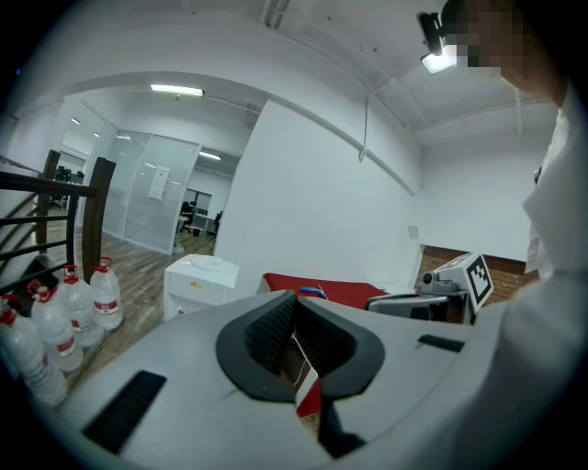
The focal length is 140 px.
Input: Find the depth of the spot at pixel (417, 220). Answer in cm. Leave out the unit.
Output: 175.8
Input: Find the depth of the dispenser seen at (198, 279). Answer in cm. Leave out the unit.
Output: 46.8
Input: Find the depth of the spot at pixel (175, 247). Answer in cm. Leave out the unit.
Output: 258.9
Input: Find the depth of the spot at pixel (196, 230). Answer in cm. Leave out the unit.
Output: 465.9
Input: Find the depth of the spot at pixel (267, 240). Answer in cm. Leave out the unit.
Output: 101.9
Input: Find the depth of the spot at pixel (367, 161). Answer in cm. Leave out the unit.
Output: 132.4
